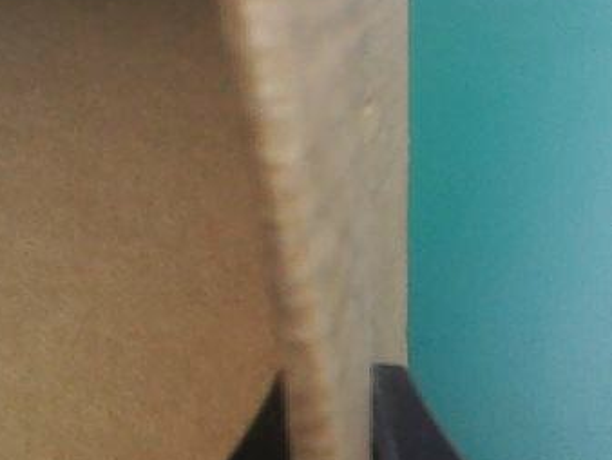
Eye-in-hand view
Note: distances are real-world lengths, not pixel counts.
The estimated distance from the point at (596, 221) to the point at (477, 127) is 9.2 cm.
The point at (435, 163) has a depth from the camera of 51.1 cm.
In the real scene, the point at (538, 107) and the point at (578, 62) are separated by 3.7 cm, point to point.
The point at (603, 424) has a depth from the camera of 41.2 cm.
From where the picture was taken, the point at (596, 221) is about 45.9 cm away.
